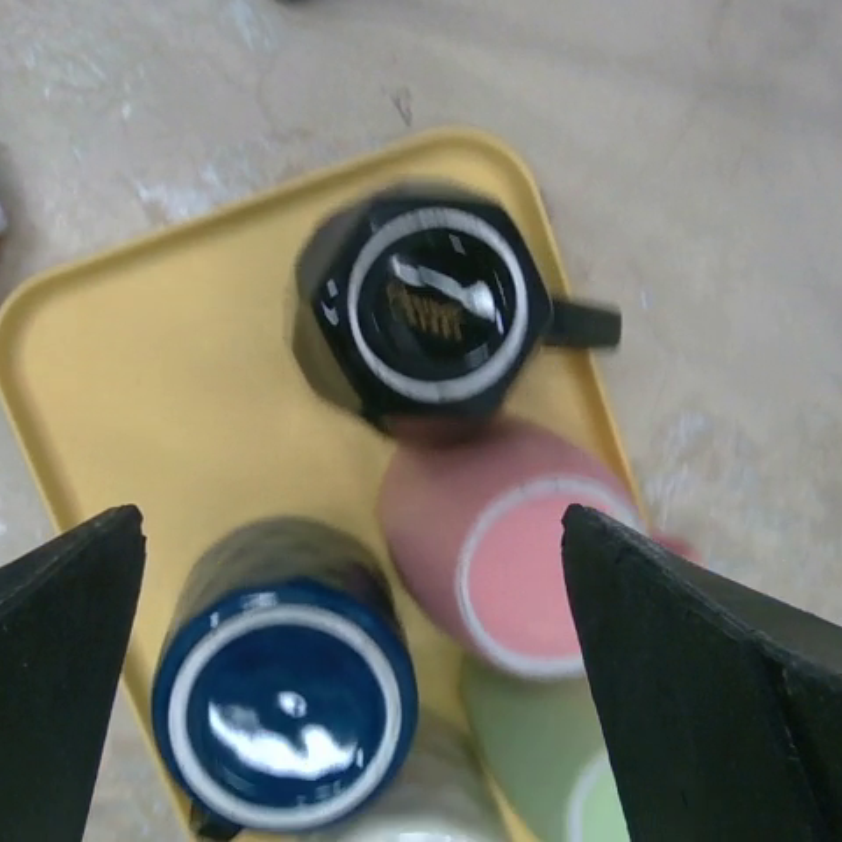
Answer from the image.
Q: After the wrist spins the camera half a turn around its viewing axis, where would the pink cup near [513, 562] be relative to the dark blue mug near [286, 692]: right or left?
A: left
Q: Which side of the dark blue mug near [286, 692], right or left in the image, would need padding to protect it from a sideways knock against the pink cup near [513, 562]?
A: right
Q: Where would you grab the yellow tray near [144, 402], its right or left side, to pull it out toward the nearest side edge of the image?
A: left
